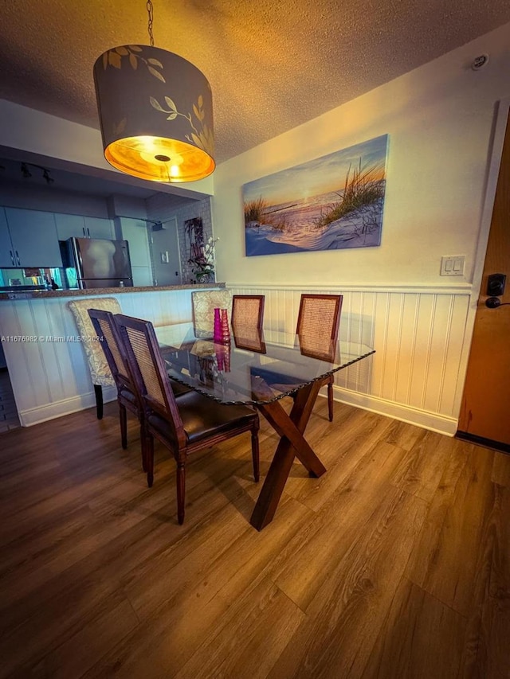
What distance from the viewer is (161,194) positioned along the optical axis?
13.4 ft

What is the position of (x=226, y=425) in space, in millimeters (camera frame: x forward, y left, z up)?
(1311, 138, -420)

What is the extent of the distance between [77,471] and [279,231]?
249cm

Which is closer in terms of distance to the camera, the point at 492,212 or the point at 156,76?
the point at 156,76

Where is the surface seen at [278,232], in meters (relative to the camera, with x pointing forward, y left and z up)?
(2.64, -0.23, 1.06)

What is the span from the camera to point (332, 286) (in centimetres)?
234

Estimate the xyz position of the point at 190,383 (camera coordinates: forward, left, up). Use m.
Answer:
(1.31, 0.31, -0.21)

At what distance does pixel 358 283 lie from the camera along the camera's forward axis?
2191 mm

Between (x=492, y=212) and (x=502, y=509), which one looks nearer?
(x=502, y=509)

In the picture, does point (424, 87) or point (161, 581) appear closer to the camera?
point (161, 581)

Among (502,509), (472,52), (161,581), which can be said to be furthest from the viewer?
(472,52)

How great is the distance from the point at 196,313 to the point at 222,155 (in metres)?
1.72

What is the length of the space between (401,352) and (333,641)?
1712 millimetres

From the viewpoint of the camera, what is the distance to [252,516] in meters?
1.27

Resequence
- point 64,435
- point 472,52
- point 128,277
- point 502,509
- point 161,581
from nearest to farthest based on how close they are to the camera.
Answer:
point 161,581 → point 502,509 → point 472,52 → point 64,435 → point 128,277

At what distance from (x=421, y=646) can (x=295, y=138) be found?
3.16 m

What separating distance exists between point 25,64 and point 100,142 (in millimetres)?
799

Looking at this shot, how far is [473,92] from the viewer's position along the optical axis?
5.06 feet

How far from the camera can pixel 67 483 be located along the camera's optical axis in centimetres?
154

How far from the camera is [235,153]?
2.86 metres

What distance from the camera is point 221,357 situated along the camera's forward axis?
171 cm

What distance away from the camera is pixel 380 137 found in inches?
74.9

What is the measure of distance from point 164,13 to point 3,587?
2632 millimetres
